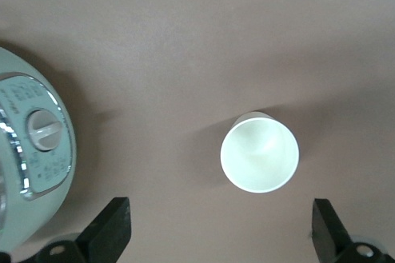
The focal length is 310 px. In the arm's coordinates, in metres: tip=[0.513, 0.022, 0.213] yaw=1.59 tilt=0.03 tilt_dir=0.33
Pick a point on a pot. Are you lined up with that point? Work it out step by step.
Pot: at (23, 143)
Where the gripper would land: (229, 141)
Error right in the picture ≈ -0.180 m
Error up in the picture ≈ 0.013 m
Picture right, in the arm's axes = (cos(yaw), sin(yaw)) = (cos(1.59), sin(1.59)) = (-0.019, 1.000)
Picture up, in the arm's axes = (-sin(yaw), cos(yaw)) = (-1.000, -0.019)
Move = error right · picture right + error up · picture up = -0.180 · (-0.019, 1.000) + 0.013 · (-1.000, -0.019) = (-0.010, -0.180) m
Goal = tip + move = (0.513, 0.022) + (-0.010, -0.180) = (0.503, -0.158) m
Distance to move = √((-0.010)² + (-0.180)²) = 0.180 m
Lined up (within 0.02 m)? 0.180 ≥ 0.02, so no
